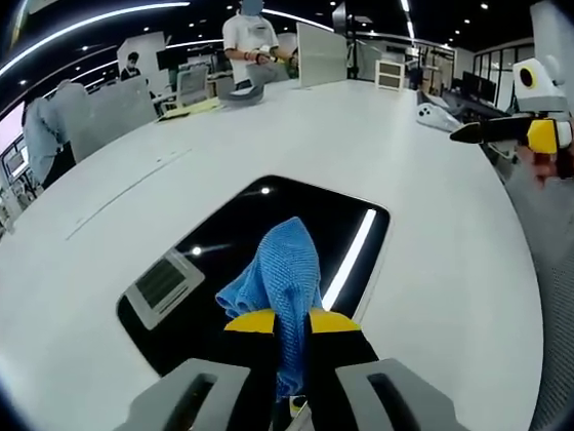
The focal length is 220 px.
how far is it pixel (191, 118) to the blue cleaning cloth at (279, 276)
Reply in plain English. Pixel (191, 118) and the blue cleaning cloth at (279, 276) are 71.3 cm apart.
Which is closest to the camera between the white bench at (438, 281) and the blue cleaning cloth at (279, 276)? Reply in plain English. Weighing the white bench at (438, 281) against the blue cleaning cloth at (279, 276) for camera distance, the nearer is the blue cleaning cloth.
Distance of pixel (333, 110) from the lens? Reply in plain English. From the look of it, pixel (333, 110) is 54.8 cm from the camera.
